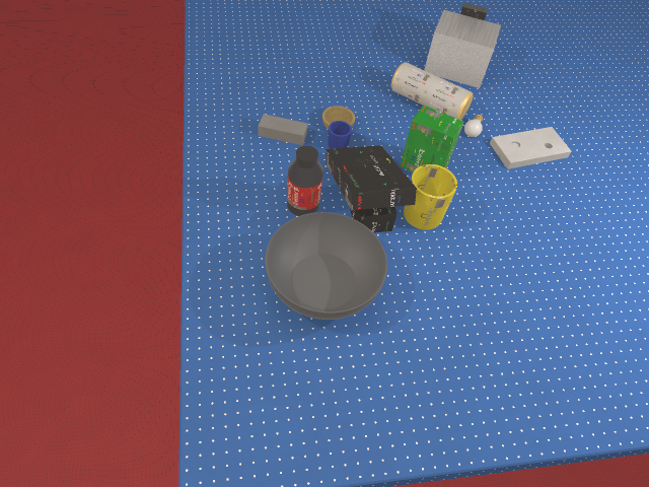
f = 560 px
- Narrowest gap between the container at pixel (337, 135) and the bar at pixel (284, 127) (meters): 0.036
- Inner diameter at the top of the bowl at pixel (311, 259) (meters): 0.150
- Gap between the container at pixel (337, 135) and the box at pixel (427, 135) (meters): 0.087
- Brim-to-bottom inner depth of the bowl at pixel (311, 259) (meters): 0.048
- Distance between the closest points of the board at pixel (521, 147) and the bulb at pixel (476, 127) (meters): 0.020
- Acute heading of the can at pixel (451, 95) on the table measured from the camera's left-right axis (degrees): 34
